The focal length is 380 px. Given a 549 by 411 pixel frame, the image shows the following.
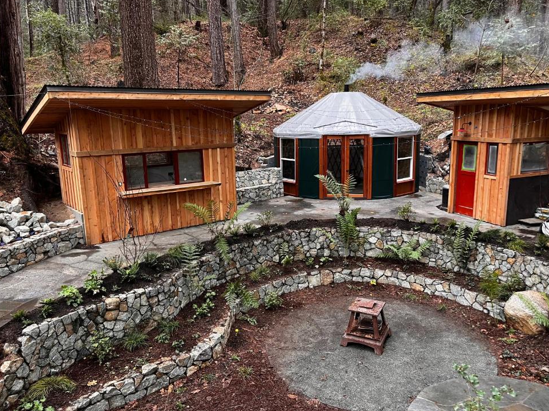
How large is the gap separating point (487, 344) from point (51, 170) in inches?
388

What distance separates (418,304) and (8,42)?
35.0ft

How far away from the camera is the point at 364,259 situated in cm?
856

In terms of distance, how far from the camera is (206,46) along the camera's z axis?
20355mm

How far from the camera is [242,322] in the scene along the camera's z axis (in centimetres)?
672

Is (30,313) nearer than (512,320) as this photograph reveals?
Yes

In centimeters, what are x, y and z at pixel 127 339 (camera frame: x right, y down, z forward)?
(-208, 190, 547)

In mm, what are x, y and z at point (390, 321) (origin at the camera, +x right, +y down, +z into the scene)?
(2034, 2025, 6698)

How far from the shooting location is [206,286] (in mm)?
7145

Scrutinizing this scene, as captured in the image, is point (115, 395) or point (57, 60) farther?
point (57, 60)

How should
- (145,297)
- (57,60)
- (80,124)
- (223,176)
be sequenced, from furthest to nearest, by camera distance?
(57,60)
(223,176)
(80,124)
(145,297)

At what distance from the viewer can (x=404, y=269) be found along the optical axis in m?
8.06

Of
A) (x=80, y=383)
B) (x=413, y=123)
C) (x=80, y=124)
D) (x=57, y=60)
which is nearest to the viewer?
(x=80, y=383)

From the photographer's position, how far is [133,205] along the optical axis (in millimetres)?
7749

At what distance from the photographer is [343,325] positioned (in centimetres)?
663

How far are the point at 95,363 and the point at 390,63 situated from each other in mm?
17613

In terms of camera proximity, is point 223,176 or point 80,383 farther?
point 223,176

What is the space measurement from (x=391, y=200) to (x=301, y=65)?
10087mm

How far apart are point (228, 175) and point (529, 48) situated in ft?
46.9

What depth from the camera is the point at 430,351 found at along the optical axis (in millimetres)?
5786

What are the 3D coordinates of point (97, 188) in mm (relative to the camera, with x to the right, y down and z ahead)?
(-3356, -320, 7306)

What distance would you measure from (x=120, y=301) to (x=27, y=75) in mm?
15878

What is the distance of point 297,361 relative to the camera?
5.70 metres
